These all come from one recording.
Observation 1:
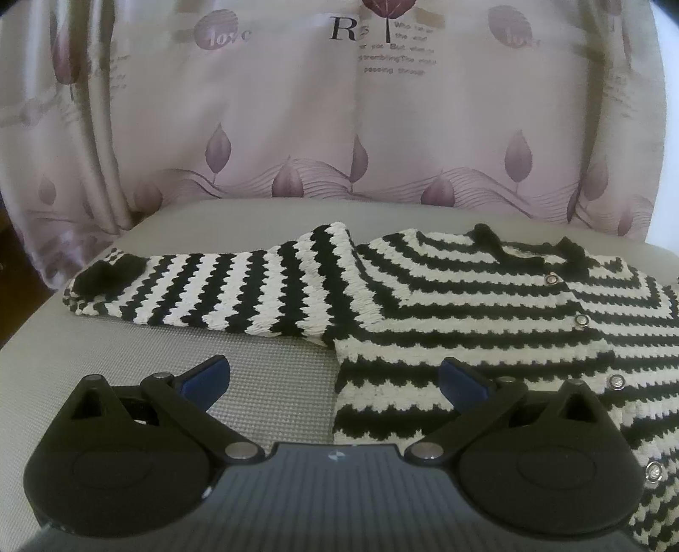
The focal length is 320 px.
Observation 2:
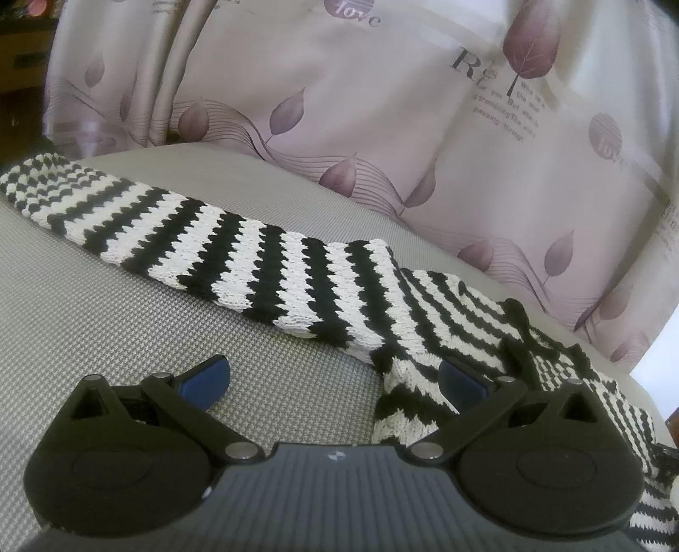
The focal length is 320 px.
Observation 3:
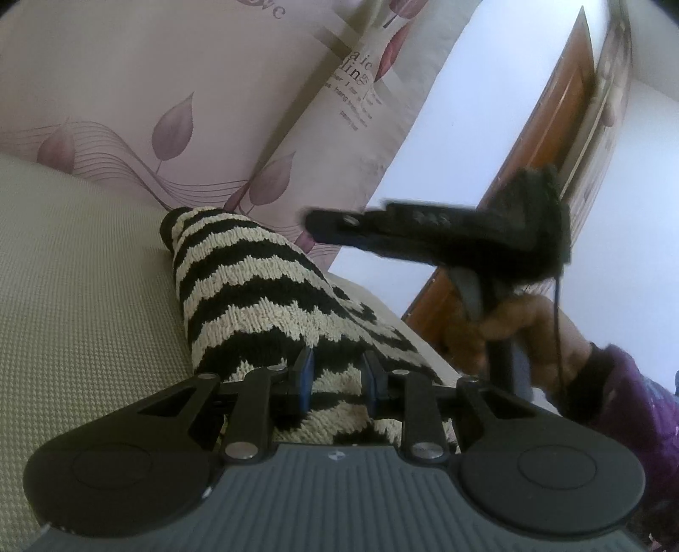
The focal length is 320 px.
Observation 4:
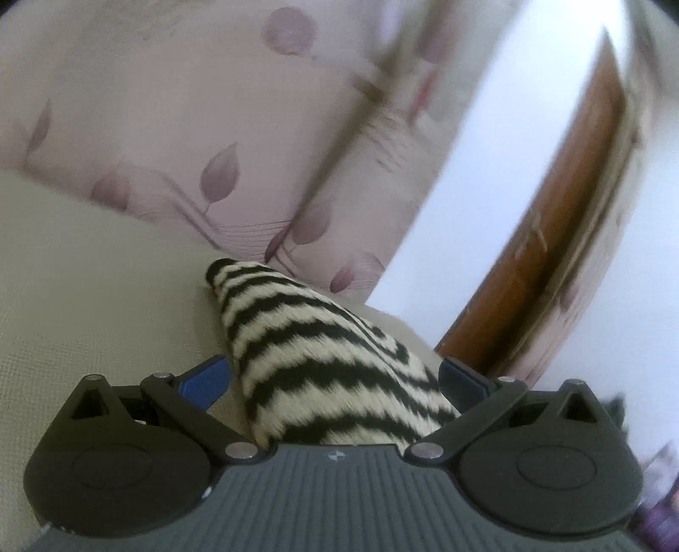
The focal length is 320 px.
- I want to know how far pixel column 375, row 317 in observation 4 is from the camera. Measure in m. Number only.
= 0.637
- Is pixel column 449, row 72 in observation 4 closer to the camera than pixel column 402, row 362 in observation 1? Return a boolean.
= false
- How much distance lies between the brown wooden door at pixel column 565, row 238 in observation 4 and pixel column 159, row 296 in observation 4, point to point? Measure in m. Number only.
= 1.450
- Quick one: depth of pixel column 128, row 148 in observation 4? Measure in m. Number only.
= 0.315
